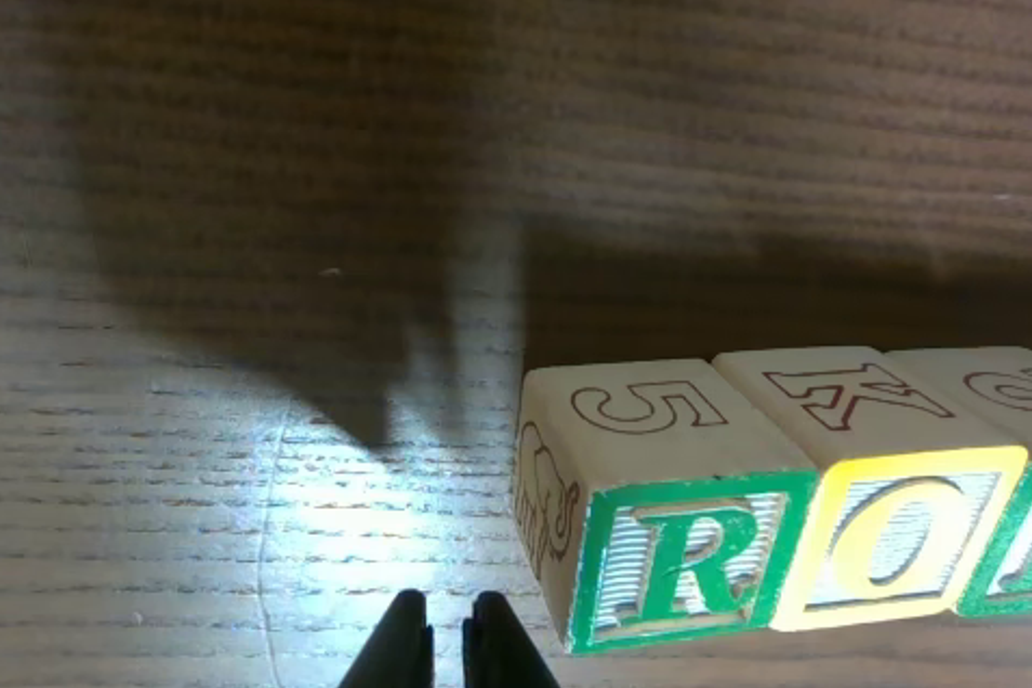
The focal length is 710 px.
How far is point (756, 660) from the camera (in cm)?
14.8
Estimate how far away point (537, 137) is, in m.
0.09
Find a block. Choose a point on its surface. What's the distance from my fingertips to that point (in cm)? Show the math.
Where the fingertips would meet: pixel (438, 630), depth ≈ 9.5 cm
Block: pixel (918, 464), depth ≈ 8.5 cm
Forward = object depth - fingertip depth = 8.5 - 9.5 = -1.0 cm
Right of the fingertips ≈ 5.9 cm
Down from the fingertips ≈ -2.4 cm
Total distance = √(forward² + right² + down²) = √((-1.0)² + 5.9² + (-2.4)²) = 6.4 cm
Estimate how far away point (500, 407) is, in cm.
10.9
